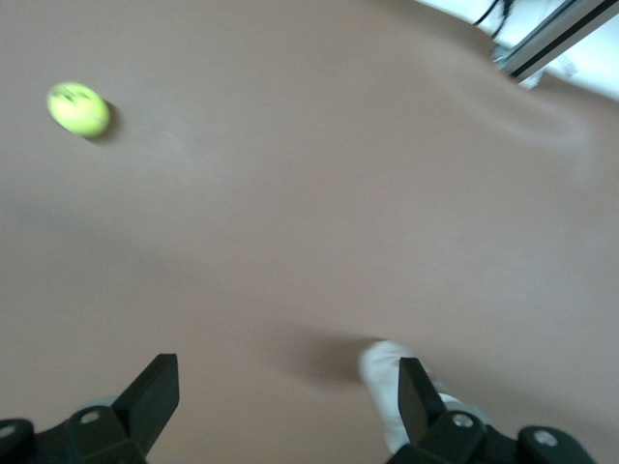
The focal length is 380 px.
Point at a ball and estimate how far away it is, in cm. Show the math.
Pixel: (75, 106)
Edges: (64, 126), (92, 90)
Size in the image = √((92 - 64)² + (126 - 90)²) = 46 px
Physical size ≈ 6.5 cm
Depth = focal length × physical size / size in the image = 380 × 6.5 / 46 = 53.7 cm
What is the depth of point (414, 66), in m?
0.58
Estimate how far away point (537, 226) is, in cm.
58.9
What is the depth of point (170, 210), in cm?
58.2
